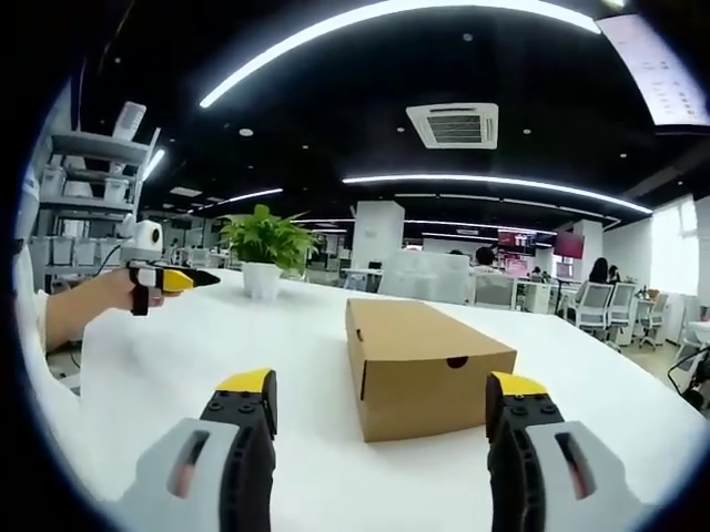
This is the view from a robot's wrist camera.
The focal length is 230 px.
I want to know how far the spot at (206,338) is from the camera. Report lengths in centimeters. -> From the lens, the spot at (206,338) is about 34.6 cm away.
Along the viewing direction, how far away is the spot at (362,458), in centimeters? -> The spot at (362,458) appears at a camera distance of 15.6 cm.
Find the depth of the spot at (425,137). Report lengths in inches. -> Along the camera's viewing axis, the spot at (425,137) is 96.5 in out.
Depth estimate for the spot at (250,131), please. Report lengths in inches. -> The distance from the camera to the spot at (250,131) is 99.0 in.
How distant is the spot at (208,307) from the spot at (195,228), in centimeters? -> Measured in 3D, the distance from the spot at (195,228) to the spot at (208,307) is 580.7 cm.
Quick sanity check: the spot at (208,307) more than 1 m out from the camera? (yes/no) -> No.
